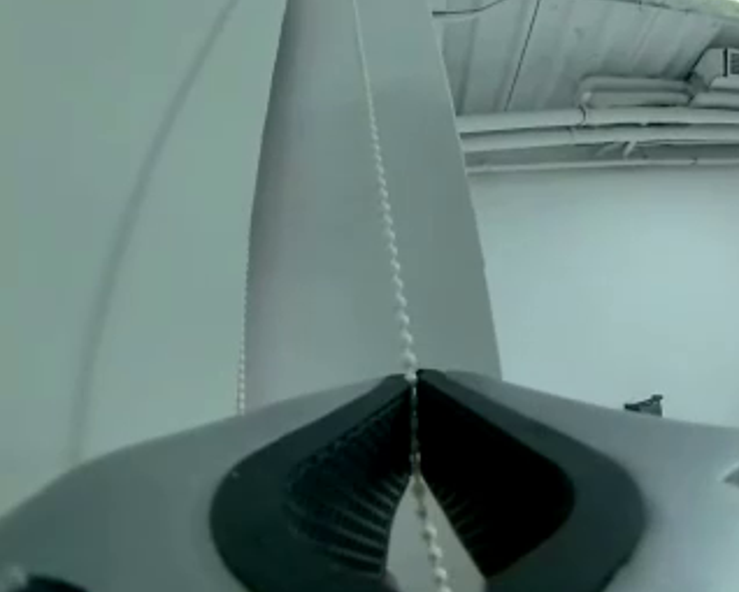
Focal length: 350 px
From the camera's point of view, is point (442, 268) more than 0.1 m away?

Yep.

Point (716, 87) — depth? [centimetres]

About 126.0 cm.

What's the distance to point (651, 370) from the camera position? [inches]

About 61.4 in.

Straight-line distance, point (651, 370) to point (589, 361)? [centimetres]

About 37.6 cm.

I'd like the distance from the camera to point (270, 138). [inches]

About 11.7 in.

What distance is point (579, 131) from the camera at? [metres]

About 1.538 m.

